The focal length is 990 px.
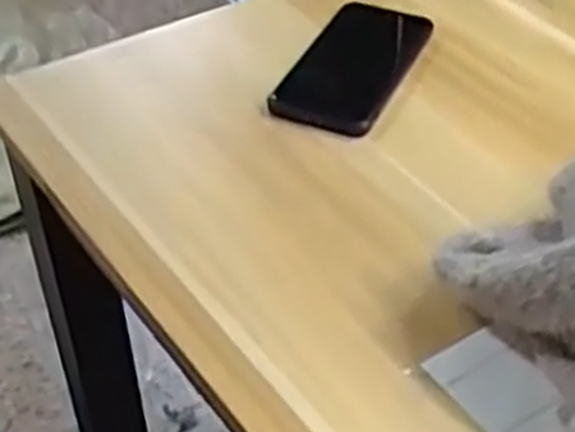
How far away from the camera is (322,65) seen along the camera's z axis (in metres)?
0.722

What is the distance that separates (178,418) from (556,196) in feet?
2.820

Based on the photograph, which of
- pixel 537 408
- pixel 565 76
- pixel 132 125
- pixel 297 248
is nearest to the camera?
pixel 537 408

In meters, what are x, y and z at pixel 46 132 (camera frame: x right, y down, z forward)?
(-0.157, -0.055, 0.664)

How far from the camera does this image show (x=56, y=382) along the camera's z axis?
1420 millimetres

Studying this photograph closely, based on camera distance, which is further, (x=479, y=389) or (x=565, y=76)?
(x=565, y=76)

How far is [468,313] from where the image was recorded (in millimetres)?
544

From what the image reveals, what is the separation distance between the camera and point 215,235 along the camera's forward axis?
626mm

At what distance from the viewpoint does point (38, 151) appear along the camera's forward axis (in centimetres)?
64.5

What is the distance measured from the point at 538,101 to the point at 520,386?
0.308 metres

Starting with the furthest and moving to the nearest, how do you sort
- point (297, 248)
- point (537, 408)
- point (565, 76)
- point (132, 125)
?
point (565, 76), point (132, 125), point (297, 248), point (537, 408)

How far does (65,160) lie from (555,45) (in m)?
0.392

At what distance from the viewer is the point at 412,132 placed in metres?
0.693

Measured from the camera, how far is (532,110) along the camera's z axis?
29.49 inches

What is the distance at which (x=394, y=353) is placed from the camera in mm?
539

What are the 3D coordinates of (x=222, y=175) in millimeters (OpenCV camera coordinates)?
(-42, -27, 660)

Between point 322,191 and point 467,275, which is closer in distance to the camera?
point 467,275

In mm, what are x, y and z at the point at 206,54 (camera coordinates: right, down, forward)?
(-58, -117, 722)

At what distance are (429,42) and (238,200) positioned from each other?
0.212 m

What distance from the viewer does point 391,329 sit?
55.1 centimetres

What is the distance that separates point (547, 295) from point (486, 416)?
73 mm

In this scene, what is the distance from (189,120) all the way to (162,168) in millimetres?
44

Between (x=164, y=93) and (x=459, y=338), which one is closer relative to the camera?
(x=459, y=338)
